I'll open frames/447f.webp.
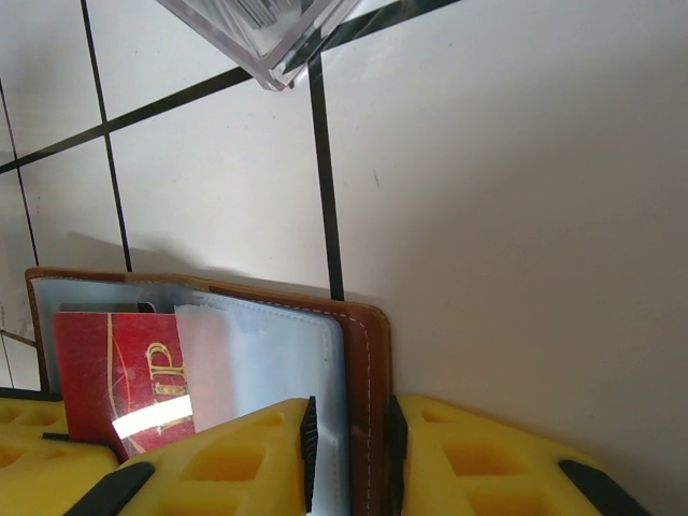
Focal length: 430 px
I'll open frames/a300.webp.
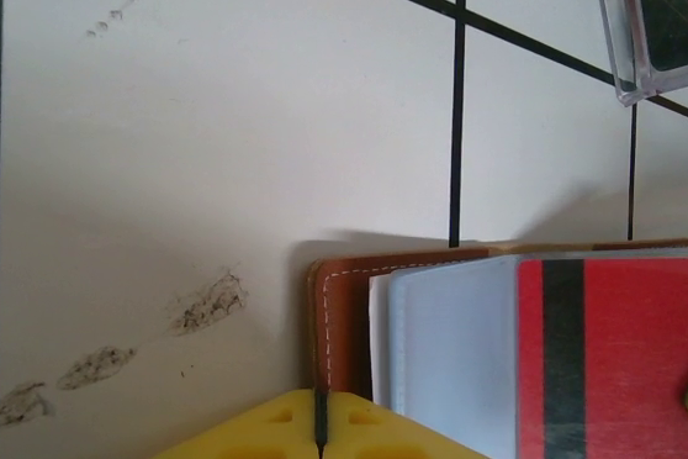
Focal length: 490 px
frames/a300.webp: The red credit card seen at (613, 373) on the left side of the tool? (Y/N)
N.
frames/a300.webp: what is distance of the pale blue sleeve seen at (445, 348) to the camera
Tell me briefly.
About 11.5 cm.
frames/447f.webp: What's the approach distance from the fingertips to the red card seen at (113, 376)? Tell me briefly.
Looks like 3.0 cm.
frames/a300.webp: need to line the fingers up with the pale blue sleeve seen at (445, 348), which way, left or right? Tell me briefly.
That's right.
